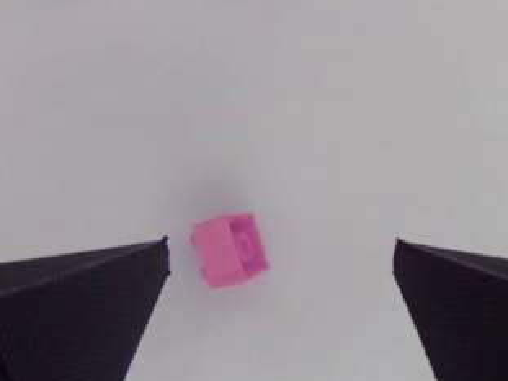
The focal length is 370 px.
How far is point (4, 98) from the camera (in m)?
0.178
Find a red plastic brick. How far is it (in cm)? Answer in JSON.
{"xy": [227, 251], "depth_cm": 15.9}
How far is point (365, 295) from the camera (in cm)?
20.4
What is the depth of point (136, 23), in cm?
21.3
